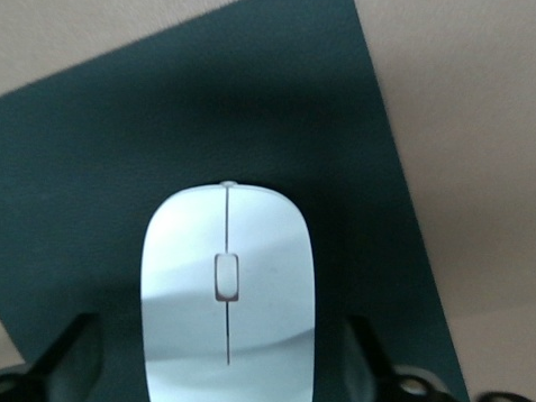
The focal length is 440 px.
1. In this image, is the white mouse at x=226, y=294 less than 49 millimetres from the tips of the fingers? (yes/no)
Yes
